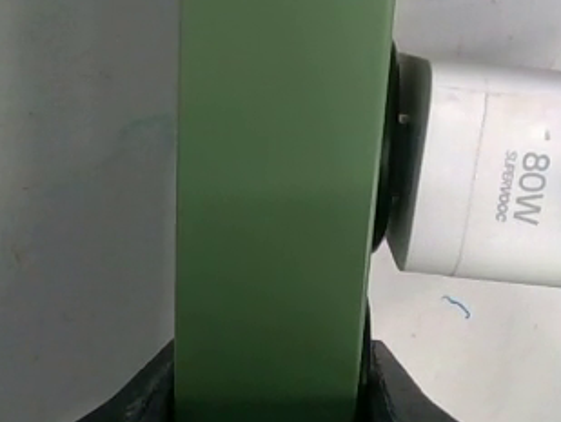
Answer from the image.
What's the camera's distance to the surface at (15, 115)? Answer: 13.3 centimeters
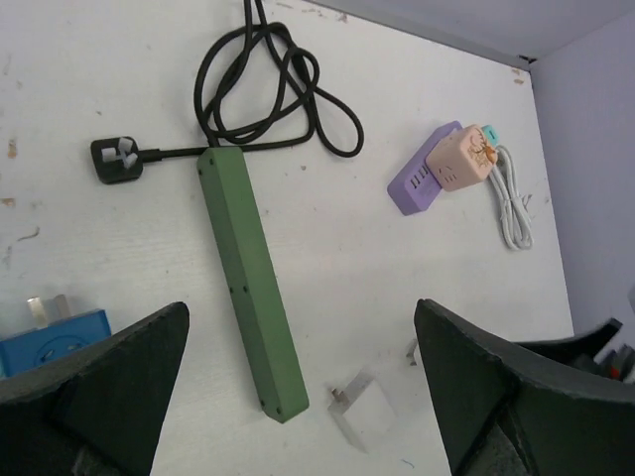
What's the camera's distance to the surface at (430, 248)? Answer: 52.1 centimeters
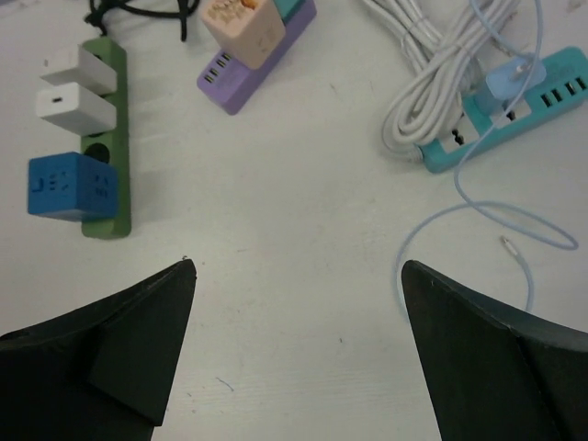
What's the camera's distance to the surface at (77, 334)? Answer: 7.5 centimeters
